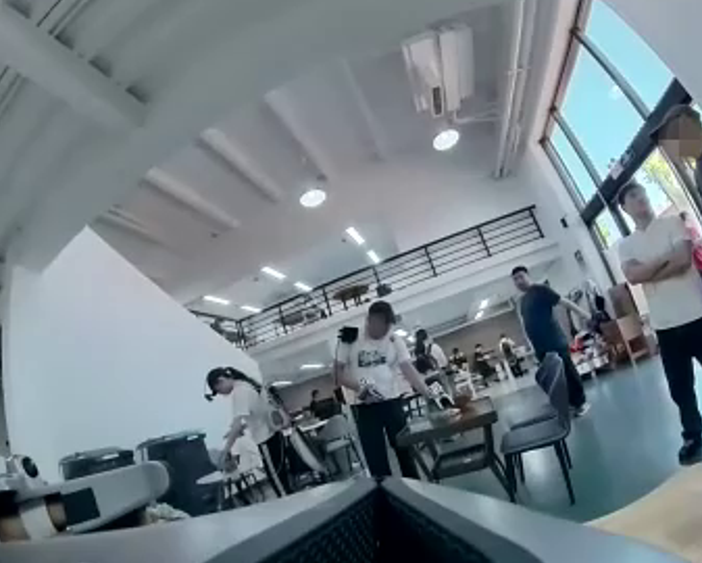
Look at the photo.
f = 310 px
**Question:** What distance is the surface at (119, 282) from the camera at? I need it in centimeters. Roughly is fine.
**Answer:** Around 336 cm

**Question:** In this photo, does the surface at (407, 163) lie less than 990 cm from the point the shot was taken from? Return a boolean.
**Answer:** True

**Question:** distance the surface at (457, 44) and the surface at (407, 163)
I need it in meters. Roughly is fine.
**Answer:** Around 3.22 m

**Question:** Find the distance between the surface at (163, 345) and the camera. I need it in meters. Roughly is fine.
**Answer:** Around 3.61 m

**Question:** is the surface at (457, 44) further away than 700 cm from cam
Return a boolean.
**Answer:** False

